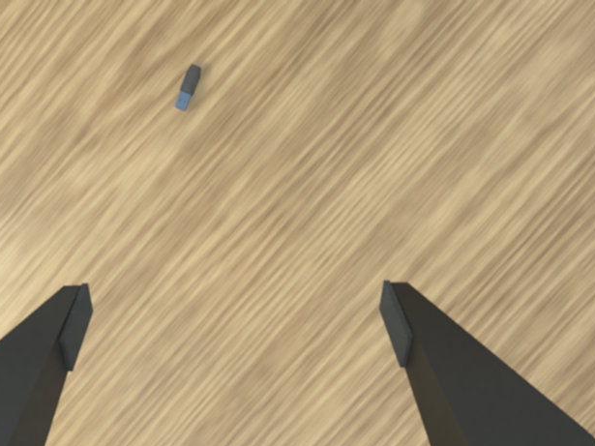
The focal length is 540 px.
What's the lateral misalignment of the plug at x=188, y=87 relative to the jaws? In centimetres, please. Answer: Left: 3.3 centimeters.
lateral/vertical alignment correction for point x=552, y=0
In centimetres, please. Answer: Right: 22.7 centimeters, up: 2.1 centimeters.
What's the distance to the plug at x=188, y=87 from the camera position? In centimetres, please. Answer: 38.0 centimeters.
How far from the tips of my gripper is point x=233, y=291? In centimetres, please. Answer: 27.4 centimeters.
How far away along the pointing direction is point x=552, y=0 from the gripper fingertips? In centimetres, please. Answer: 30.9 centimeters.
